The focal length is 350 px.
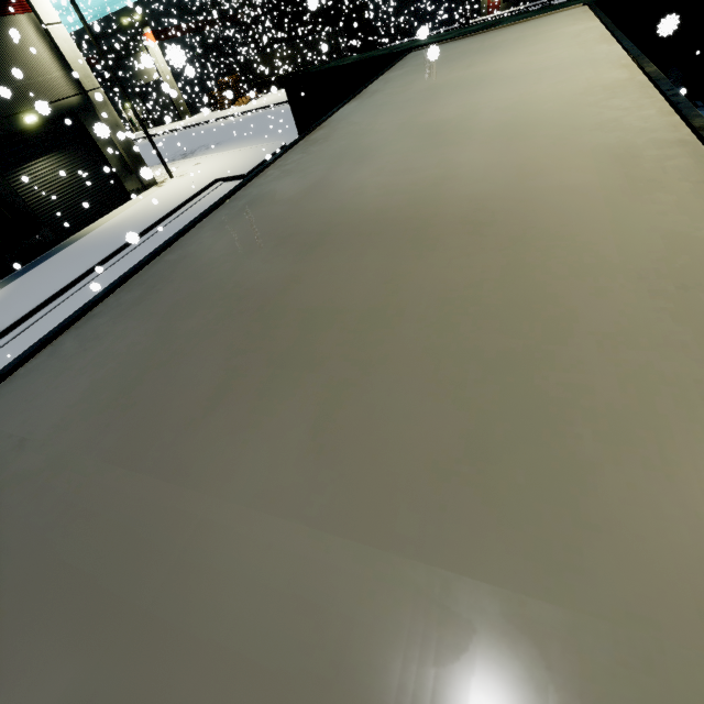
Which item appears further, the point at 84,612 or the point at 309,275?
the point at 309,275

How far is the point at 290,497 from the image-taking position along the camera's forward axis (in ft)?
2.61

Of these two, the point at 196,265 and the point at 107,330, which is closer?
the point at 107,330

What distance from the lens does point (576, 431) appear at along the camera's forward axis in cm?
74

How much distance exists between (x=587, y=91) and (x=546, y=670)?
3.09 m

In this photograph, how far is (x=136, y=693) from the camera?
0.61m

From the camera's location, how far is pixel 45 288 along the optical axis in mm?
13172

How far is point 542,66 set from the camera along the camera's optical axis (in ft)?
10.2

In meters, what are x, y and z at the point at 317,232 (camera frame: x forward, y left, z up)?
(1.77, 0.17, 0.60)

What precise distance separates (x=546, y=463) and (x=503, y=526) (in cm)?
16

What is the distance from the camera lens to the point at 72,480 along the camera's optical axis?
99 centimetres

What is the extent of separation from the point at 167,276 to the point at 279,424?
1303 mm

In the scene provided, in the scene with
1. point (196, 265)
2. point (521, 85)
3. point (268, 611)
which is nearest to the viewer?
point (268, 611)

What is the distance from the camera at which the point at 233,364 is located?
1.18m

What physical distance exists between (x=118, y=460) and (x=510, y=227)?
156 centimetres

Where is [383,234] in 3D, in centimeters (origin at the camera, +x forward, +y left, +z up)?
(158, -14, 53)

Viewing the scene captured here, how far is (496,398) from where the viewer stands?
848mm

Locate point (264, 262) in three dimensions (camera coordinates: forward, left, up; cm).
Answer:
(168, 42, 43)

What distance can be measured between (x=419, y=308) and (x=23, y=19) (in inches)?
988

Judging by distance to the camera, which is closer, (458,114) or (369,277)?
(369,277)

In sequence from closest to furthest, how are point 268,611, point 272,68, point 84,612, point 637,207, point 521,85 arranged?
point 268,611
point 84,612
point 637,207
point 521,85
point 272,68

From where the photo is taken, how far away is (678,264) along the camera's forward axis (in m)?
1.02

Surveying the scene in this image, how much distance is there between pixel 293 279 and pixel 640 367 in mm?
1190
